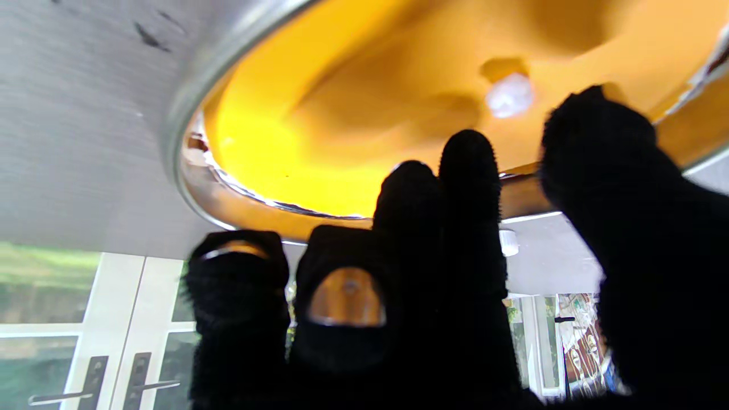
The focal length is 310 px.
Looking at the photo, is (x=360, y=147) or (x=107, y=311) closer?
(x=360, y=147)

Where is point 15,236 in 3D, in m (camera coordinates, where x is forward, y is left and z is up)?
(0.275, 0.323, -0.030)

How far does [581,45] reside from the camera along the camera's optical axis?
82 mm

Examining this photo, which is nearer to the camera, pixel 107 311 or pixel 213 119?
pixel 213 119

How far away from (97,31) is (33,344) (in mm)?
411

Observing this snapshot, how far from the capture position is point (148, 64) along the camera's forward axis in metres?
0.078

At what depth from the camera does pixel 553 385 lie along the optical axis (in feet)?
3.680

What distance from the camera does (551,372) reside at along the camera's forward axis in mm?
1132

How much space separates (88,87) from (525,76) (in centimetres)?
12.6

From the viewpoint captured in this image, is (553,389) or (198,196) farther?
(553,389)

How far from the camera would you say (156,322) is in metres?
0.379

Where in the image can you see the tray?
(188,114)

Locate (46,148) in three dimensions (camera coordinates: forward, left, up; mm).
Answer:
(120, 128, 21)

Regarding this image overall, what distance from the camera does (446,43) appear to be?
0.258ft

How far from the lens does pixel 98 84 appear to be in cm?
8.5

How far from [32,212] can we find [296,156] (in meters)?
0.213

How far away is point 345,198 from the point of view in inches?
6.84

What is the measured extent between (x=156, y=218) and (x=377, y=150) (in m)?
0.179
